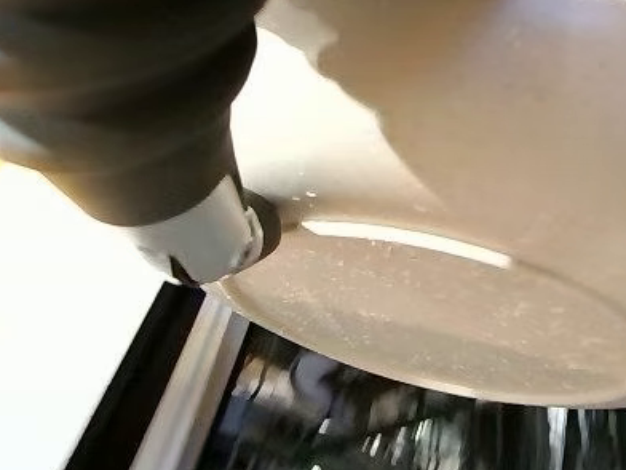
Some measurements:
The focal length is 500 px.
Q: Which lies at a shorter distance from the camera: the spot at x=567, y=304 or the spot at x=463, y=322?
A: Going with the spot at x=567, y=304.
Q: Which lies at a shorter distance from the camera: the spot at x=438, y=270 or the spot at x=529, y=90?
A: Going with the spot at x=529, y=90.
Q: Could you estimate how far the spot at x=416, y=51 is from the camera? Roughly is fine.
A: It's about 9 centimeters away.
Q: what depth is the spot at x=267, y=194 at
Roughly is fine.
A: I'd say 11 centimeters.
Q: Is the spot at x=285, y=75 more distant from the camera than 4 centimeters? True or false?
A: True
